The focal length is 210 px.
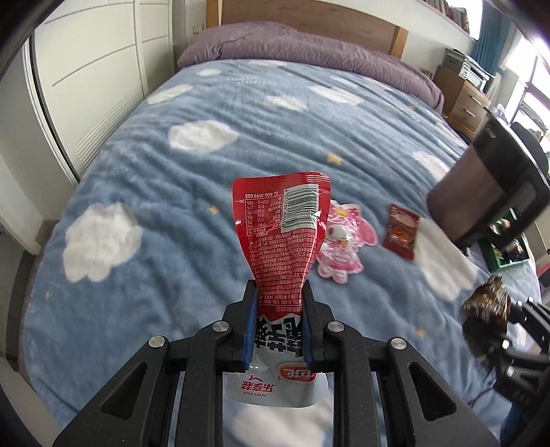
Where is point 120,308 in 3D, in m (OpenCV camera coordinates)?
(-0.191, 0.093, 0.196)

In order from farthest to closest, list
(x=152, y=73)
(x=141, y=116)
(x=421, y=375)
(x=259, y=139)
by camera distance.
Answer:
1. (x=152, y=73)
2. (x=141, y=116)
3. (x=259, y=139)
4. (x=421, y=375)

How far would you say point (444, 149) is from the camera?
48.0 centimetres

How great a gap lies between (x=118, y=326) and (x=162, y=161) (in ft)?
0.902

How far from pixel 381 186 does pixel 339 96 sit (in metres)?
0.427

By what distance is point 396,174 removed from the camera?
0.350 meters

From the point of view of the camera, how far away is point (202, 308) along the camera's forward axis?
0.209 meters

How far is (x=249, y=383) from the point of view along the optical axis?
90 mm

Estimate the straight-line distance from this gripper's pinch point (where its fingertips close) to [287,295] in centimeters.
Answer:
3.1

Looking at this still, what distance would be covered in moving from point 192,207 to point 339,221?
20.2 centimetres

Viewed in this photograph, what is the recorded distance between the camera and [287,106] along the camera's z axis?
1.496ft

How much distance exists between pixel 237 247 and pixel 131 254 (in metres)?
0.149

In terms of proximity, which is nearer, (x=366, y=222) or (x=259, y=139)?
(x=366, y=222)

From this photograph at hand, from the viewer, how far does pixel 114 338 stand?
0.571 ft

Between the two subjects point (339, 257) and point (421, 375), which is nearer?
point (421, 375)

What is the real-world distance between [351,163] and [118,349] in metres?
0.455

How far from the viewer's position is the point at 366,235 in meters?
0.270

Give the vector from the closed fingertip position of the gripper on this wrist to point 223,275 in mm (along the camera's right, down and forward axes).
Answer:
(-59, 14, 99)

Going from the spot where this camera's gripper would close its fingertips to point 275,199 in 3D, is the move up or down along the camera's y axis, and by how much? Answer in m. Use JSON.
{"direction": "up", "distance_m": 0.054}

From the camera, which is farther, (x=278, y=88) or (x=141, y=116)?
(x=278, y=88)

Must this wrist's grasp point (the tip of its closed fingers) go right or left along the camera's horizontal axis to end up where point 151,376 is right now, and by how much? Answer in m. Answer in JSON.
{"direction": "left", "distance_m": 0.040}

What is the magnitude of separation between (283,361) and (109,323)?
0.234 m

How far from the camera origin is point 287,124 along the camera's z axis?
1.326ft

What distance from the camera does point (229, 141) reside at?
35.5 centimetres

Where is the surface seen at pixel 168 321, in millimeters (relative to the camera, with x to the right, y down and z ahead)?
(-121, 100, 200)

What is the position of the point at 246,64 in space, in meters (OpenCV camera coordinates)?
(-0.132, -0.748, 0.716)

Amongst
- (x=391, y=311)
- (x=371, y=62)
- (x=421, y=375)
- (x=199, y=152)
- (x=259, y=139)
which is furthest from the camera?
(x=371, y=62)
